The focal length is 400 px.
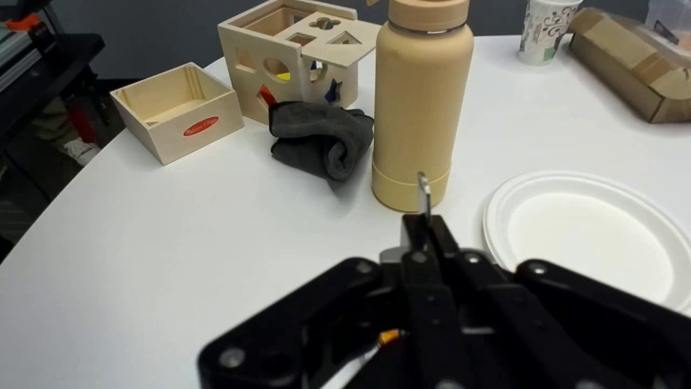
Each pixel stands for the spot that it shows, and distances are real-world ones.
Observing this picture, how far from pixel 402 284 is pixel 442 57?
0.28 metres

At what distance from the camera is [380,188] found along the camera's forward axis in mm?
473

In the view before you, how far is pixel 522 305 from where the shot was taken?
0.315 ft

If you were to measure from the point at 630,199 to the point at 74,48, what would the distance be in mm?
797

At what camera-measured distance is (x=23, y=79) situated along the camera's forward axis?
537 mm

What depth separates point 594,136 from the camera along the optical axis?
58.0 centimetres

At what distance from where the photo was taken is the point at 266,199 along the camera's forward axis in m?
0.50

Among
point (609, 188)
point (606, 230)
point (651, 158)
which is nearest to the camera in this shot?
point (606, 230)

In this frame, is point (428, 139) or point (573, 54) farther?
point (573, 54)

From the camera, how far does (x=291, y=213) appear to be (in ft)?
1.58

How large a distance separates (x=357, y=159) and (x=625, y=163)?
36.9 centimetres

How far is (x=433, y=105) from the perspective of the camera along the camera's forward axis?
0.37 meters

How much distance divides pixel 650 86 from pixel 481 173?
11.48 inches

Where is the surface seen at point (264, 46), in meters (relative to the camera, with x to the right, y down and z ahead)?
(-0.108, -0.194, 0.513)

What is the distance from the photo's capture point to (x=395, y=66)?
0.35 metres

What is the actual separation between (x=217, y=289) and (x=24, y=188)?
1.82 m

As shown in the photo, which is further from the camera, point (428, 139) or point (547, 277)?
point (428, 139)

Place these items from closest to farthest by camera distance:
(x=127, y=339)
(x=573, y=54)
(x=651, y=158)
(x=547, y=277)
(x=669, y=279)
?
(x=547, y=277) → (x=127, y=339) → (x=669, y=279) → (x=651, y=158) → (x=573, y=54)

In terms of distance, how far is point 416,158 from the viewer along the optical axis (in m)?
0.42

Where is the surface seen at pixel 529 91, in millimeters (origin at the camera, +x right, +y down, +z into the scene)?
(306, -177, 670)

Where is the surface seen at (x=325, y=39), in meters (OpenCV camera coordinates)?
(-0.031, -0.208, 0.524)

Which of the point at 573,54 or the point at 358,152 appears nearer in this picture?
the point at 358,152

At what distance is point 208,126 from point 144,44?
1387 millimetres
